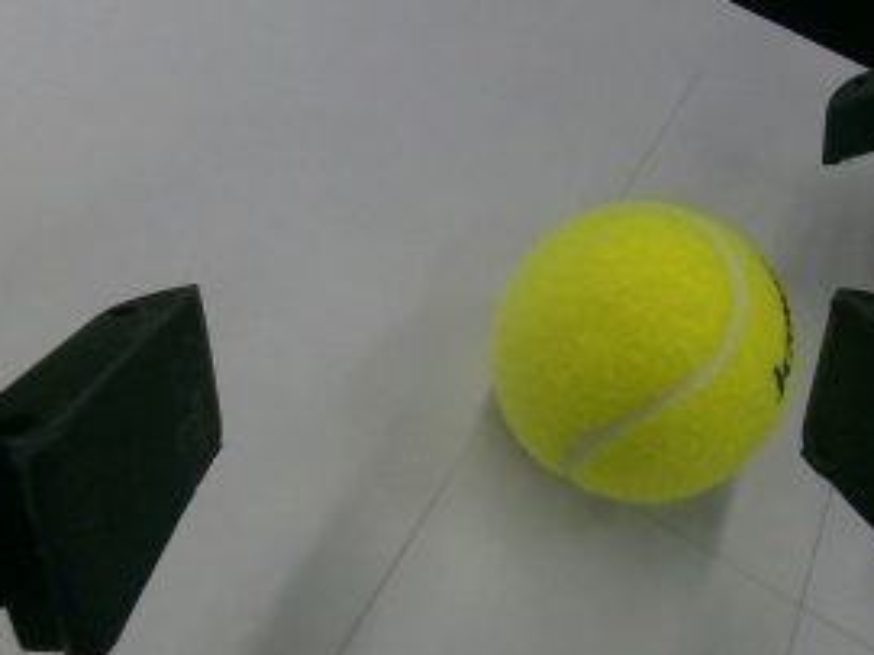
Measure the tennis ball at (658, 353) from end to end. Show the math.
Actual size: about 6.1 cm
Edge pixels: (491, 353), (791, 353)
Size in the image = 791 - 491 = 300 px
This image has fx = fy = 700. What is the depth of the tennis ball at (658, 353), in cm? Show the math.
Depth = focal length * actual size / size in the image = 700 * 6.1 / 300 = 14.2 cm
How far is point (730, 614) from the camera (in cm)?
17.0
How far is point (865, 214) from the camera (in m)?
0.26
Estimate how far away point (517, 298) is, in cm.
14.9
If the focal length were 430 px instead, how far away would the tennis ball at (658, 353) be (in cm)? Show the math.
Depth = focal length * actual size / size in the image = 430 * 6.1 / 300 = 8.7 cm
